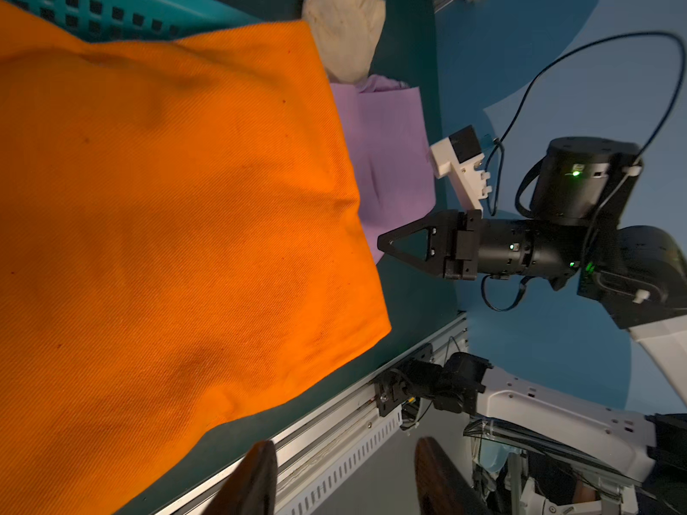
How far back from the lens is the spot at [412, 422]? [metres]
0.562 metres

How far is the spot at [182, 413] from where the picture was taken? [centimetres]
16.3 centimetres

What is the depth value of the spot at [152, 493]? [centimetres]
25.6 centimetres

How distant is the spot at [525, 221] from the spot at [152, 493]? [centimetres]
44.4 centimetres

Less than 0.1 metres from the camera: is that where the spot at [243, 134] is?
no

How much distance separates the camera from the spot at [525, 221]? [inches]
12.3 inches

